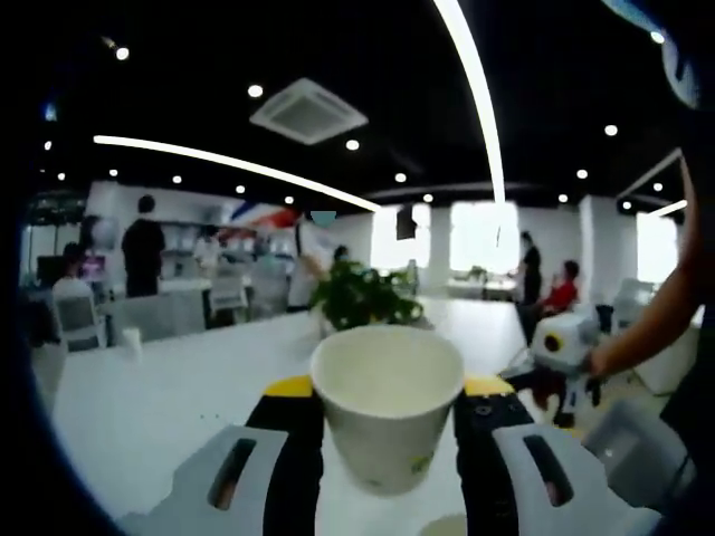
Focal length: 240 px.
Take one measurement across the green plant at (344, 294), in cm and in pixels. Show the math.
True size ≈ 31.2 cm
Endpoints: (310, 298), (402, 289)
Apparent size = √((402 - 310)² + (298 - 289)²) = 92 px
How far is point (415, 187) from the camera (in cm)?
484.2
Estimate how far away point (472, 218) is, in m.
5.154
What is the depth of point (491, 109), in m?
1.648
